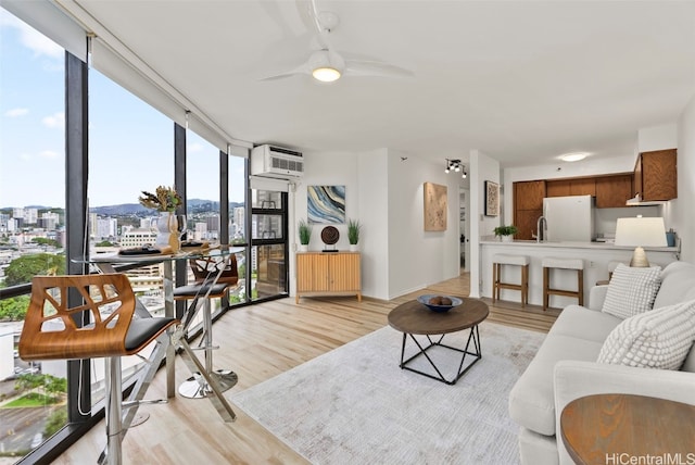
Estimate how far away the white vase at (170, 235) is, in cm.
197.4
